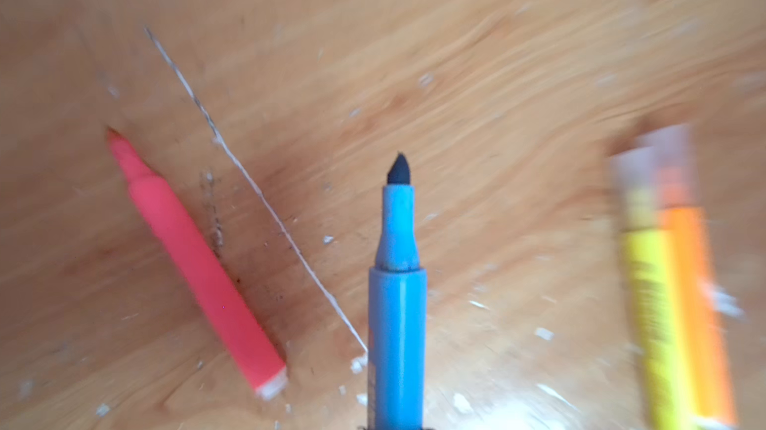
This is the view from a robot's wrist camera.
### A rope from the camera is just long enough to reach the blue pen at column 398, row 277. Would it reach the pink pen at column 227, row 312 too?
no

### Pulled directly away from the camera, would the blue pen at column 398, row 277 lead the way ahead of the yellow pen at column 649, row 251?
no

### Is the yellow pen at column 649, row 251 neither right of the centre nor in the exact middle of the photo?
no

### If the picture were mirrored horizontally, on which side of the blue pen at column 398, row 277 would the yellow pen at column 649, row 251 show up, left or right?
left

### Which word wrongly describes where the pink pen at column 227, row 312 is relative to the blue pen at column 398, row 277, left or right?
right

